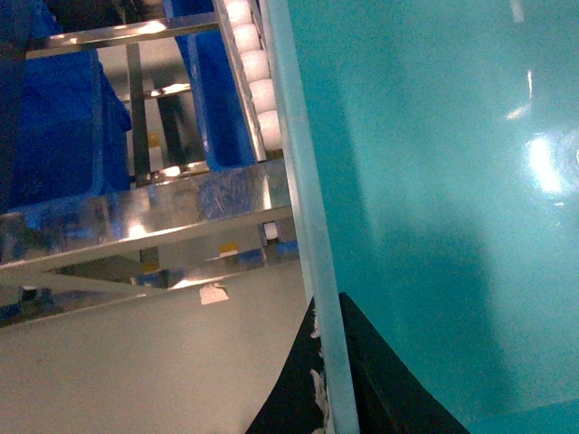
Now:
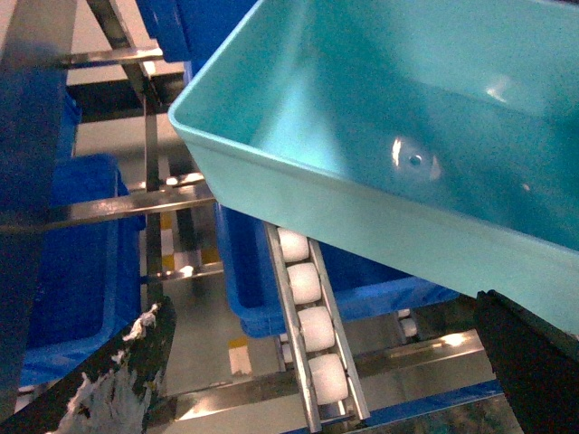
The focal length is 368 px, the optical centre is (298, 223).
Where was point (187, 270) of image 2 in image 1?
[174, 171]
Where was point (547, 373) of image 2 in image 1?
on the gripper
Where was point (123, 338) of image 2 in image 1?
on the gripper
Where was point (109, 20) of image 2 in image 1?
out of view
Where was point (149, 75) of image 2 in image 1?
out of view
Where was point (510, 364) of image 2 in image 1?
on the gripper
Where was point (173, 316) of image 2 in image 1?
on the gripper
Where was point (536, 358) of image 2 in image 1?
on the gripper
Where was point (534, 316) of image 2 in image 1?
on the gripper
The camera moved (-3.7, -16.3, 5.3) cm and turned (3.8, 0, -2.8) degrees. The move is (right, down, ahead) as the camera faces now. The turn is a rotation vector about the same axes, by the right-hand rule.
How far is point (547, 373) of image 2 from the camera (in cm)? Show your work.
Same point in image 1: it moves with the camera, so can't triangulate
Depth: about 7.7 cm
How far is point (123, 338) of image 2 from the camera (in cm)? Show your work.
Same point in image 1: it moves with the camera, so can't triangulate
Depth: about 8.0 cm
